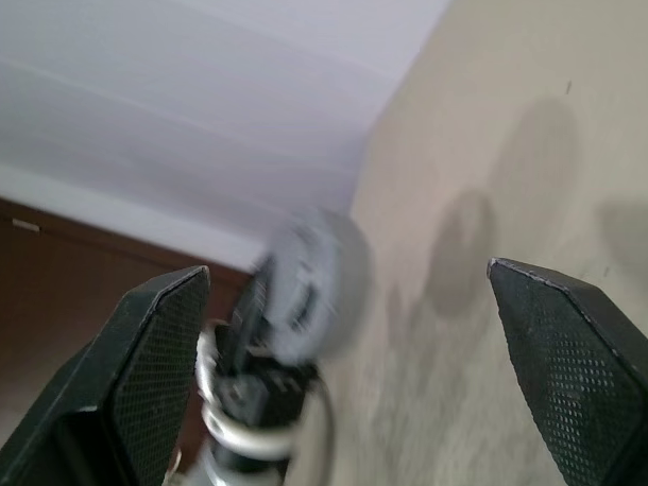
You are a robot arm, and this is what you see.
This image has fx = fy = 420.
Prompt: What's the depth to point (568,206)?
Response: 0.216 meters.

Prompt: please estimate depth for point (193,136)
Response: 0.916 meters.

Prompt: depth of point (188,278)
Response: 0.089 meters.

Prompt: i need the depth for point (273,395)
Response: 0.254 meters.

Prompt: Could you check which is nearer to the camera, point (506,203) or point (555,382)?
Response: Point (555,382).

Prompt: Is point (462,333) at less than 0.5 meters from the camera? Answer yes or no.
Response: Yes.

Prompt: What is the direct line distance between point (462,333) and point (273,395)?
Response: 0.126 meters.

Prompt: How far would I have to move to get from point (568,206) to point (555,382) in a straight line?
Response: 0.167 meters.

